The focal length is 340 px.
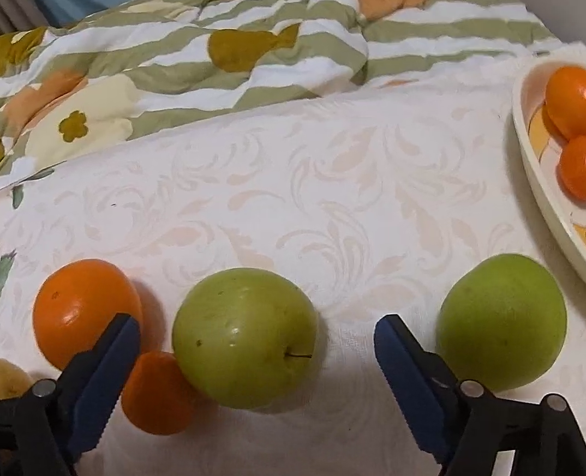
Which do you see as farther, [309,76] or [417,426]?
[309,76]

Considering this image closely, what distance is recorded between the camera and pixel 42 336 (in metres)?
0.116

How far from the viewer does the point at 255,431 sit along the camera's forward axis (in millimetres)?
128

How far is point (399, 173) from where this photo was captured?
0.176 metres

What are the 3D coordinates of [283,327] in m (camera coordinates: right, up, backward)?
(-0.003, -0.030, -0.108)

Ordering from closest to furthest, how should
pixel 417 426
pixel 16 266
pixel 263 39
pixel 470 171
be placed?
pixel 417 426 → pixel 470 171 → pixel 16 266 → pixel 263 39

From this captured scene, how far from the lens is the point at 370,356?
0.448ft

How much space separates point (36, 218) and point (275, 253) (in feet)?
0.655

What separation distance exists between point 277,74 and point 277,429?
0.434 meters

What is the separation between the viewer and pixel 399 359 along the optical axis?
9.2 centimetres

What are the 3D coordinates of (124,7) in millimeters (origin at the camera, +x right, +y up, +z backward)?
(-524, 752, -792)

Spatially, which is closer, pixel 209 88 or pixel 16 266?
pixel 16 266

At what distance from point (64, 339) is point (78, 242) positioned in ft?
0.318

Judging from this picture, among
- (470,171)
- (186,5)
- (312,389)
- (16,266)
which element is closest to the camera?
(312,389)

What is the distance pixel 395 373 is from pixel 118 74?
669 millimetres

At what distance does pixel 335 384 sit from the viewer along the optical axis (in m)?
0.134

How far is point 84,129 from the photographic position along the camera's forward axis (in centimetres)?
51.9

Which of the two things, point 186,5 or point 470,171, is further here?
point 186,5

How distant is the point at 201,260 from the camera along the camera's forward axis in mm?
170

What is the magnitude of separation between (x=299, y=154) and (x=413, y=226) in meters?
0.077

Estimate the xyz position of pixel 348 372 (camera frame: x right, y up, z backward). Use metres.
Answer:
(0.025, -0.058, -0.135)

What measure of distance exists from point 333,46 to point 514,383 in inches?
19.10

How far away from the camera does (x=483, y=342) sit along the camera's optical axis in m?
0.095
